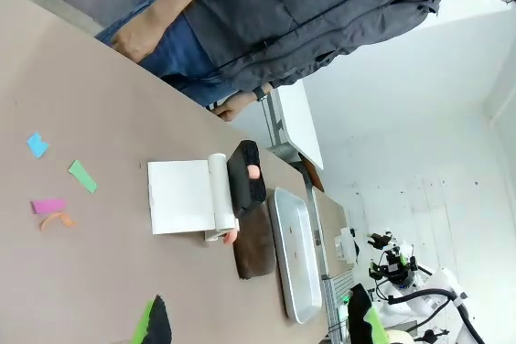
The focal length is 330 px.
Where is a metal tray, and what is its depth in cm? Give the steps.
Position in the image: (295, 253)
Edge pixels: (285, 190), (306, 321)
Span in the image = √((306 - 285)² + (321 - 190)²) = 133 px
True span ≈ 36.4 cm
Depth = focal length × true span / span in the image = 330 × 36.4 / 133 = 90.3 cm
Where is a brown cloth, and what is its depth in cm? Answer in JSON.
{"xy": [254, 253], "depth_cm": 66.3}
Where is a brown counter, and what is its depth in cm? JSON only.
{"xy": [12, 272], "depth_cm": 24.4}
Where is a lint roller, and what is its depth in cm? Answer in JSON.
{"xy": [220, 198], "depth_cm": 44.7}
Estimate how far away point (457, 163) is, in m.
3.058
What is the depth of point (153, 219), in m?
0.432
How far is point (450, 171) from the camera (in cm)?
309.4
